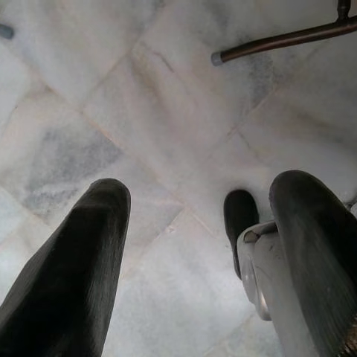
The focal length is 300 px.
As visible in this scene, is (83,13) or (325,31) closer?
(325,31)

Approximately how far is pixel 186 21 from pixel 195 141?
0.24 metres

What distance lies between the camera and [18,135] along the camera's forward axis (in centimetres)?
66.6

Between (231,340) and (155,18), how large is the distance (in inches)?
27.60

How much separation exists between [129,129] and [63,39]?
239mm

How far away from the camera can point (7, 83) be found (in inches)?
25.95

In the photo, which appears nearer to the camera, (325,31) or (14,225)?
(325,31)

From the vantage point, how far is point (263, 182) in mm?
622

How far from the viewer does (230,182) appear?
62.8 centimetres

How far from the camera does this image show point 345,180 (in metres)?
0.61

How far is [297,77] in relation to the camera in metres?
0.60

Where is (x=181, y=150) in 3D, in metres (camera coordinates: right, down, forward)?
(0.007, -0.058, 0.634)

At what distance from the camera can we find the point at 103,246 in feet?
0.22

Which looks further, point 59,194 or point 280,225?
point 59,194

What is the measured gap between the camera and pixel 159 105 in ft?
2.07

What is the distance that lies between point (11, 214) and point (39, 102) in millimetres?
260

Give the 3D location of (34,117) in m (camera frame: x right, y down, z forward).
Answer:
(-0.316, -0.132, 0.659)
